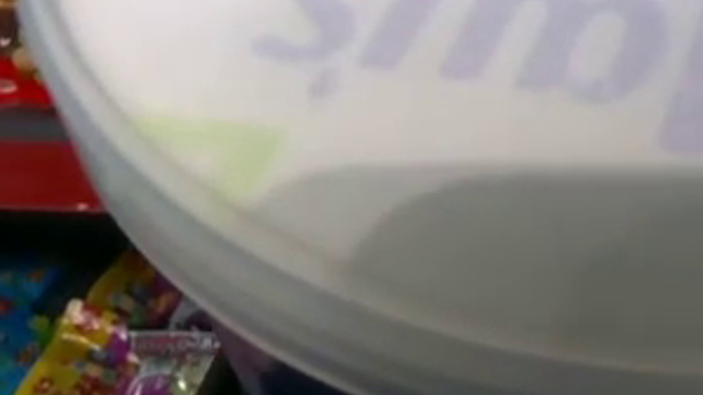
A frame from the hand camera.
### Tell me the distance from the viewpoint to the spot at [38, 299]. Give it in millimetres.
875 millimetres

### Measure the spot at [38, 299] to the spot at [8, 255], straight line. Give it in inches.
3.4 inches

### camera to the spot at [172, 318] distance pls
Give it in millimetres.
837 millimetres

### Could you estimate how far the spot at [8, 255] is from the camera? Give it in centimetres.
92.5 centimetres

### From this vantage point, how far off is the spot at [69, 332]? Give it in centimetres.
83.2 centimetres

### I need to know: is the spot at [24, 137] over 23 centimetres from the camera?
yep

